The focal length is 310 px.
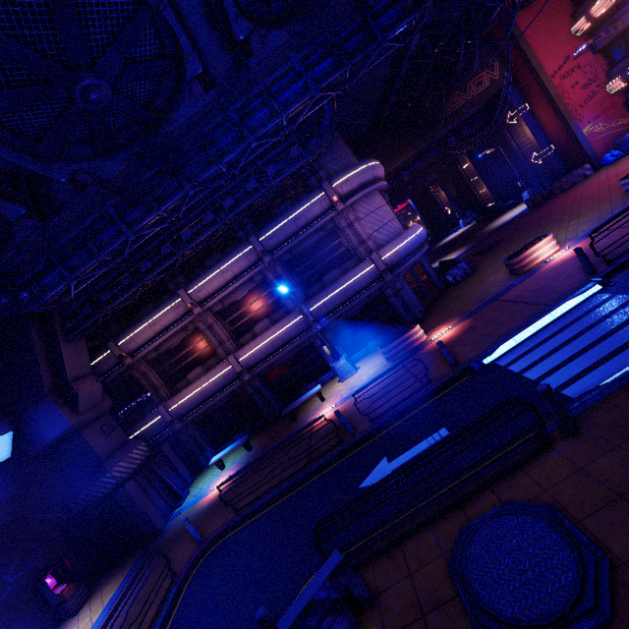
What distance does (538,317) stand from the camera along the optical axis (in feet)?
34.1

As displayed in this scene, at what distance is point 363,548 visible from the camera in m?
6.70

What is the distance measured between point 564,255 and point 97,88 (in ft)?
56.0

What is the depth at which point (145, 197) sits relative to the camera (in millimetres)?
9633

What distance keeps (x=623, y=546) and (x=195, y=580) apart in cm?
1109

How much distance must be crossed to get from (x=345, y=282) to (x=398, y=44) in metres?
10.0

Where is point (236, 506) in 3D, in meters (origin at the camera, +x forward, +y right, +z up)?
(12.13, -3.01, -7.41)

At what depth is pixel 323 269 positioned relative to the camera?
18.5 meters

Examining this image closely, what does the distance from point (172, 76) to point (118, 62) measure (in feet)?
5.77

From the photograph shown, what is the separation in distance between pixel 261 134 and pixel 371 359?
12.2 meters

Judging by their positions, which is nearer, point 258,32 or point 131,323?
point 258,32

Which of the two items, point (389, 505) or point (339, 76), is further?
point (339, 76)

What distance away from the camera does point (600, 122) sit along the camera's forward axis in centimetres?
2277

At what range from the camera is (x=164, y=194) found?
10.3 m

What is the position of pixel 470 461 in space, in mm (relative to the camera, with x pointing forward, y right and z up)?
(7211, 3572, -3369)

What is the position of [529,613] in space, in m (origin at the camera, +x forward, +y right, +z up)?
(4.05, 2.76, -3.85)

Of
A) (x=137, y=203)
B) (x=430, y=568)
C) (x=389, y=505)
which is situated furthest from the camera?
(x=137, y=203)

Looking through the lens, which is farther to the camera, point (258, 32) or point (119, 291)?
point (119, 291)

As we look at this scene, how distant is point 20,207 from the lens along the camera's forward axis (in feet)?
28.1

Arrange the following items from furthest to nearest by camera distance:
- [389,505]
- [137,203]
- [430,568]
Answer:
[137,203], [389,505], [430,568]

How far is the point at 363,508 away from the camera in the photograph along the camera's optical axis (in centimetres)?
804

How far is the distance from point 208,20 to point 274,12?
5.90 feet

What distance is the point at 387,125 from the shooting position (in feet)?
81.8
